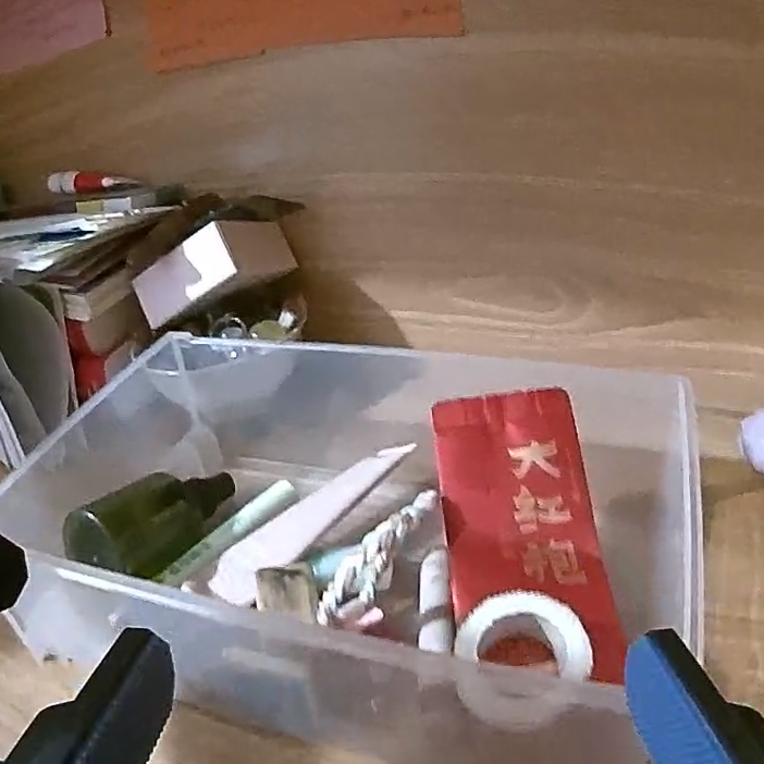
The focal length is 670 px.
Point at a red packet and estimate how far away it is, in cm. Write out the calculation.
Position in the image: (513, 482)
Opposite edges: (451, 560), (595, 528)
Span in the image = sqrt((595 - 451)^2 + (560 - 528)^2) = 148 px
True span: about 5.4 cm
Distance from the camera = focal length * true span / span in the image = 670 * 5.4 / 148 = 24.4 cm
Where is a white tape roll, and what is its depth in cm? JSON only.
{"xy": [506, 615], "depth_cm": 19.1}
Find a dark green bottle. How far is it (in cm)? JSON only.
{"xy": [149, 521], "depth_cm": 27.1}
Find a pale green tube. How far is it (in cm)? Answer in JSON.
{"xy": [283, 492], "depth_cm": 31.9}
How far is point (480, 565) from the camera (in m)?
0.232
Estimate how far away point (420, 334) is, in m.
0.413
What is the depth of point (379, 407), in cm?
31.9
